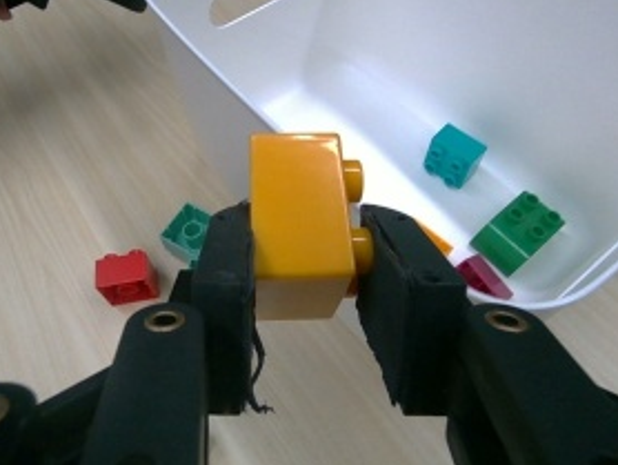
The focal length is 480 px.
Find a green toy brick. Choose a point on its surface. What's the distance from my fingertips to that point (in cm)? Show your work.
Where the fingertips would meet: at (303, 238), depth ≈ 11.2 cm
Green toy brick: at (527, 223), depth ≈ 30.1 cm
Forward = object depth - fingertip depth = 30.1 - 11.2 = 18.9 cm
Right of the fingertips ≈ 15.5 cm
Down from the fingertips ≈ 0.2 cm
Distance = √(forward² + right² + down²) = √(18.9² + 15.5² + 0.2²) = 24.4 cm
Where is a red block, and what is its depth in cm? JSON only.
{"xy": [127, 283], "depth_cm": 29.7}
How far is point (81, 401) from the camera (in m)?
0.06
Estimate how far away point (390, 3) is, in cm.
34.6
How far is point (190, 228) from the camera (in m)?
0.32
